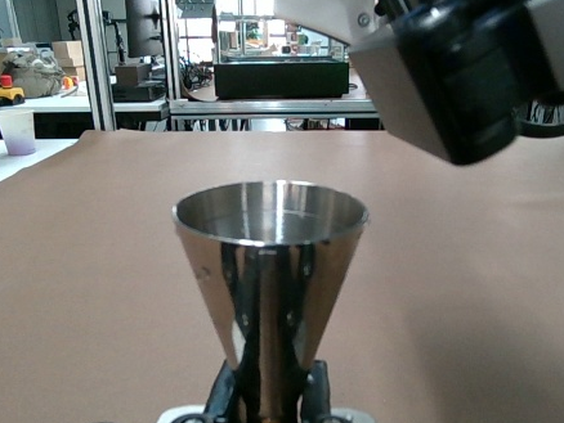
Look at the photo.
Operator: Any idea how far the spot at (395, 71) is from the spot at (21, 230)? Answer in centimetres. A rough figure will do. Number only.
Robot: 59
Operator: Any idea how far the spot at (22, 323) is from the spot at (419, 21)? Answer in centimetres. A rough figure will do. Number only.
Robot: 41
Operator: Any idea how far the spot at (124, 143) is from the spot at (240, 196)? Answer in centimetres. A rough figure will do. Number only.
Robot: 103
